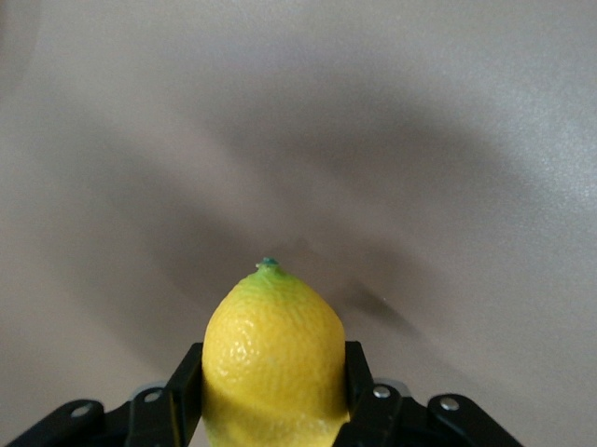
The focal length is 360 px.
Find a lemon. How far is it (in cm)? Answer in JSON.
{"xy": [274, 391], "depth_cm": 11.5}
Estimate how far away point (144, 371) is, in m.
0.254
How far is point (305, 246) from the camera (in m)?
0.185
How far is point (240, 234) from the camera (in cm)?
19.9
